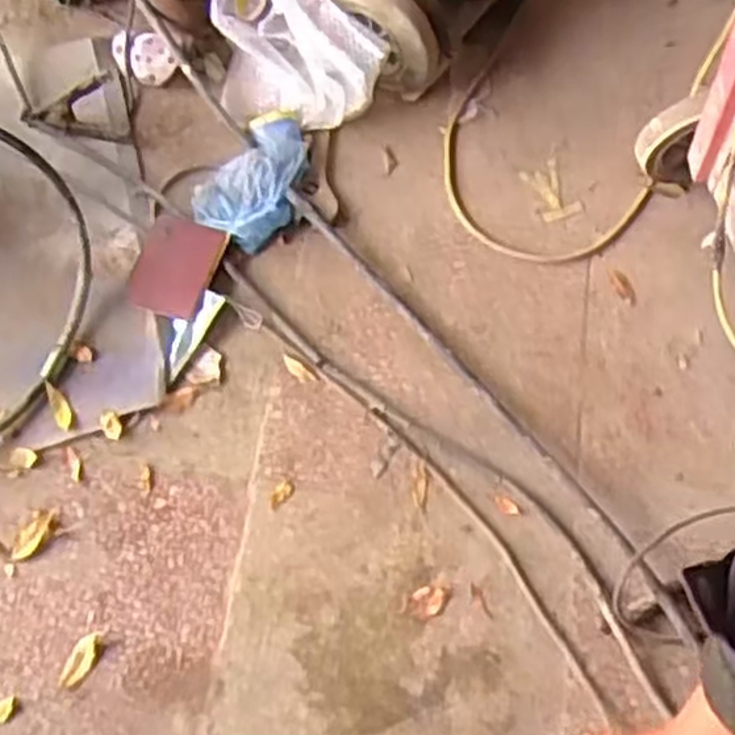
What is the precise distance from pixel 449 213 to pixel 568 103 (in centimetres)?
26.6

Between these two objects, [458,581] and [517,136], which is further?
[517,136]

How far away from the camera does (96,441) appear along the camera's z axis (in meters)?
1.254

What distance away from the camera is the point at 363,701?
1.111 meters

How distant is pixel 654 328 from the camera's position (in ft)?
4.124

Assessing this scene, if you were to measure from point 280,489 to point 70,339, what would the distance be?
1.183 feet

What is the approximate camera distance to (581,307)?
1279mm

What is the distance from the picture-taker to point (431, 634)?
1.133 metres

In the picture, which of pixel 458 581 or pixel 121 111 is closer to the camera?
pixel 458 581

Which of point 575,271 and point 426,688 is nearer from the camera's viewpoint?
point 426,688

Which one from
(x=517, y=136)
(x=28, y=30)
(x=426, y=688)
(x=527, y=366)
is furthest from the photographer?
(x=28, y=30)

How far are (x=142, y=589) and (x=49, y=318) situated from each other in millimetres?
415

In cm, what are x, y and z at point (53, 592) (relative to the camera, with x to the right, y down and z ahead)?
(-37.4, 26.6, 118.6)

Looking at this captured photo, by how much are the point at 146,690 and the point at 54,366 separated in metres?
0.434

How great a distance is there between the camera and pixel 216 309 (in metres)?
1.300

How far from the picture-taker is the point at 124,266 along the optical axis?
1368 millimetres

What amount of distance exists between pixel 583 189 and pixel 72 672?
0.907m

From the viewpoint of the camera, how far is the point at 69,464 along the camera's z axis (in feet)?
4.088

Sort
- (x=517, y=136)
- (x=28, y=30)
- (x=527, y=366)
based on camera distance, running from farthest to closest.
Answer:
1. (x=28, y=30)
2. (x=517, y=136)
3. (x=527, y=366)

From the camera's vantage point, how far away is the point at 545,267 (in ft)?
4.251

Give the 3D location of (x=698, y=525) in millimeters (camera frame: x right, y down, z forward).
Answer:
(398, 189, 1133)

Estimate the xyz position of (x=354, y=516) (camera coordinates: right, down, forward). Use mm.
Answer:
(-15, 182, 1193)

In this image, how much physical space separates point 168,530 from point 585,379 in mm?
561
